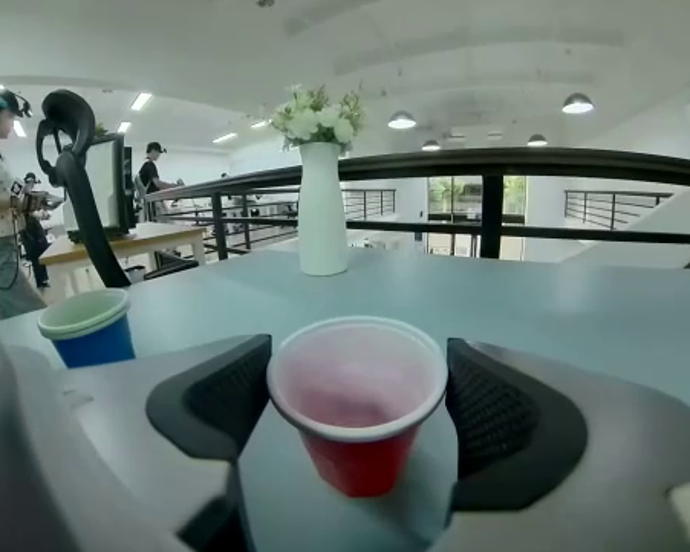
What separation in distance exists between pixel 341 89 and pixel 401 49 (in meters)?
1.51

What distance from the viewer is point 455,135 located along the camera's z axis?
4.68m

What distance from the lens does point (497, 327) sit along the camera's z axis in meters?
0.23

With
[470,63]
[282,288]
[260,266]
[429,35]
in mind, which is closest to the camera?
[282,288]

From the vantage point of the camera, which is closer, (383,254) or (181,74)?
(383,254)

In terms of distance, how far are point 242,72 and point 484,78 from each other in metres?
4.37

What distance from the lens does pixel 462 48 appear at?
7.798 ft

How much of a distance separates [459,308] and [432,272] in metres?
0.14

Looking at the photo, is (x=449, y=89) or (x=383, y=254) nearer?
(x=383, y=254)

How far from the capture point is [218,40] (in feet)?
5.79

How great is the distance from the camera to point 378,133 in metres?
5.49

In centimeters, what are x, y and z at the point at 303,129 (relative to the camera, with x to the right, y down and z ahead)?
(-7.1, -23.3, 32.3)

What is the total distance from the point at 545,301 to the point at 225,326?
0.42m

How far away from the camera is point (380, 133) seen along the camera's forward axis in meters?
5.55

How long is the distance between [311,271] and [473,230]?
0.51 metres

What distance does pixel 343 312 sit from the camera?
29.8 cm

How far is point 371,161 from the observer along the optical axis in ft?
2.20

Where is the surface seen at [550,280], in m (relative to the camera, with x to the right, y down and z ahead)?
(0.354, 0.024, 0.322)

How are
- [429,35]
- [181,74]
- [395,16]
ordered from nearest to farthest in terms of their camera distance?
[181,74]
[395,16]
[429,35]

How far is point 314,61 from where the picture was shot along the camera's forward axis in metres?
2.99

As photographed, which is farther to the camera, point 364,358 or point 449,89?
point 449,89

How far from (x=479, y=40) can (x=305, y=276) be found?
14.952 feet

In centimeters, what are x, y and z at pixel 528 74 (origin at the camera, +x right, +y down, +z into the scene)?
(340.3, -356.2, 245.8)
